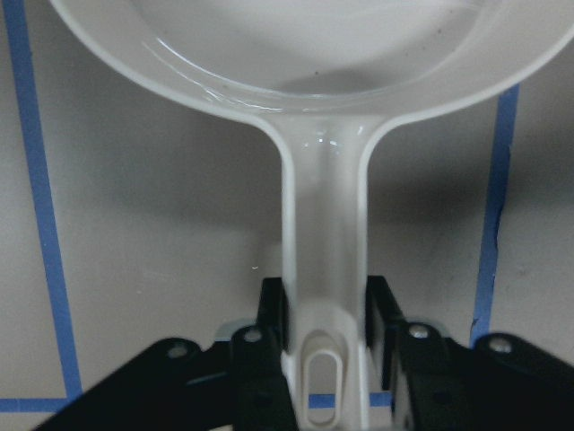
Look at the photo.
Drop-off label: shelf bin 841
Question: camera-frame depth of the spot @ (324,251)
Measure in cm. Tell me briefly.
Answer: About 15.0 centimetres from the camera.

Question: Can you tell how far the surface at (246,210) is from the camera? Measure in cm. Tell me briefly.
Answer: Close to 21.9 centimetres.

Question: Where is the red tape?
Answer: The tape isn't red; it is blue, and it runs along the left, right and bottom of the surface.

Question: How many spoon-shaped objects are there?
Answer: There is one spoon-shaped object.

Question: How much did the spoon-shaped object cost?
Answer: Can't tell from the photo.

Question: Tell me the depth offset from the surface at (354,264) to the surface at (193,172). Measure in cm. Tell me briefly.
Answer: 6.9 centimetres farther.

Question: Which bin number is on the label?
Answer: The label says bin 841.

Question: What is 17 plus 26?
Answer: It's 43.

